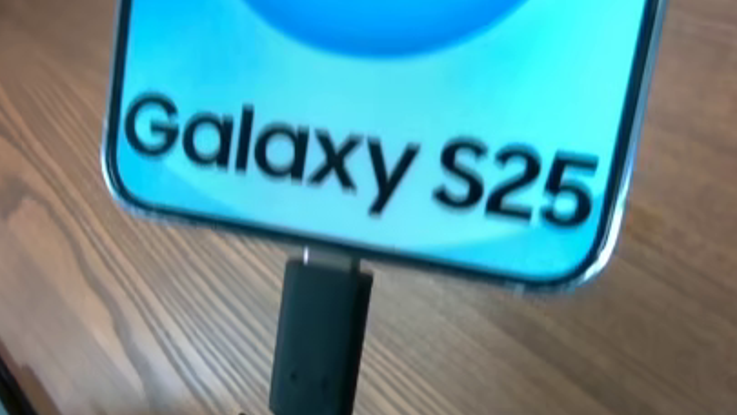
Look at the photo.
farther one between the spot at pixel (x=277, y=126) and the spot at pixel (x=148, y=354): the spot at pixel (x=148, y=354)
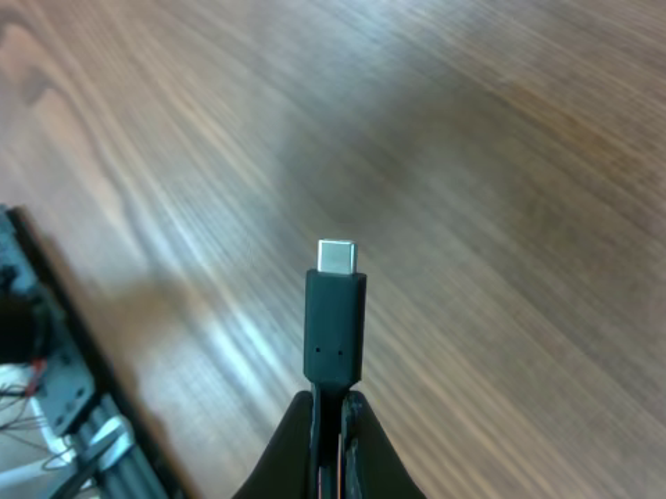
farther one between the spot at pixel (x=500, y=28) and the spot at pixel (x=131, y=338): the spot at pixel (x=131, y=338)
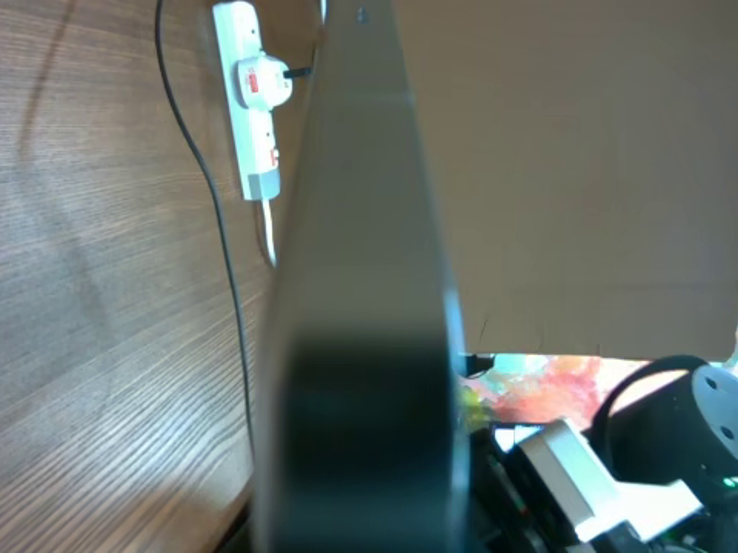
farther one between the spot at pixel (x=54, y=269) and the spot at pixel (x=632, y=409): the spot at pixel (x=54, y=269)
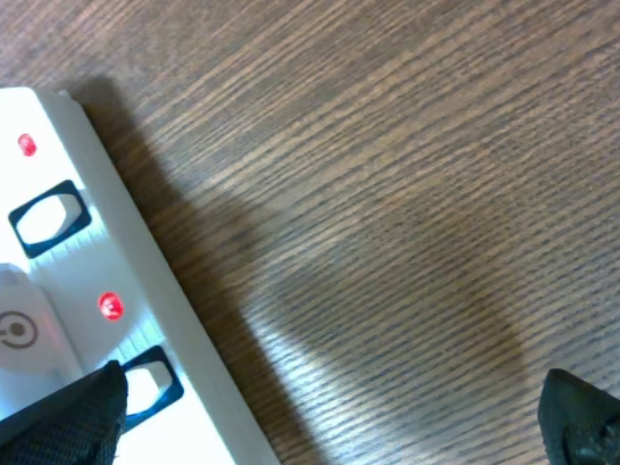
farther one between the spot at pixel (x=3, y=53) and the spot at pixel (x=304, y=282): the spot at pixel (x=3, y=53)
